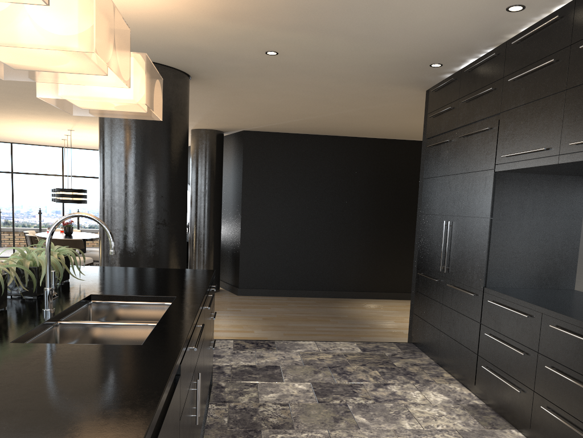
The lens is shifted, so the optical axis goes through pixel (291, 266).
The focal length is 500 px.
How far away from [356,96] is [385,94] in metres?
0.32

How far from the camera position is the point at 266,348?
468 centimetres

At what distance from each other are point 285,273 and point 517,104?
18.5 ft

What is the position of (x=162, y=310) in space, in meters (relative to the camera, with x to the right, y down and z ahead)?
(-0.66, 0.22, 2.56)

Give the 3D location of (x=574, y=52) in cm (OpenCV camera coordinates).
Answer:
(152, -115, 270)

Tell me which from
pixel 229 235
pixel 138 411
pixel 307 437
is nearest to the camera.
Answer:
pixel 138 411

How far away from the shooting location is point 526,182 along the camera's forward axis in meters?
3.54

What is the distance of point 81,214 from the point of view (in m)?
2.03

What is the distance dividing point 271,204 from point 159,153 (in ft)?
13.0

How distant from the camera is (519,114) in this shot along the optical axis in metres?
3.22

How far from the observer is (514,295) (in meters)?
3.29

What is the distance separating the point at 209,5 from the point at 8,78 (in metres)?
1.37

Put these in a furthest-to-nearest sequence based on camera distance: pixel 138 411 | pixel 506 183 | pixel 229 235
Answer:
1. pixel 229 235
2. pixel 506 183
3. pixel 138 411

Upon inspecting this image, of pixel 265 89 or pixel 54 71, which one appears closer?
pixel 54 71

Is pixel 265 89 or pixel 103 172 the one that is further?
pixel 265 89

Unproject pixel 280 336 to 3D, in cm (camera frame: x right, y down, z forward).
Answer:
(-13, 82, 601)

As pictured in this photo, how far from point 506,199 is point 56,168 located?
459 inches

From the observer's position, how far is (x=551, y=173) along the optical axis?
11.2 ft

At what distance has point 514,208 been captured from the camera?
3560 mm

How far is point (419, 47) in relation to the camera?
366cm

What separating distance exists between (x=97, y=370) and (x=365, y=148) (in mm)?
7574

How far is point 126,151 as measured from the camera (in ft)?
14.3
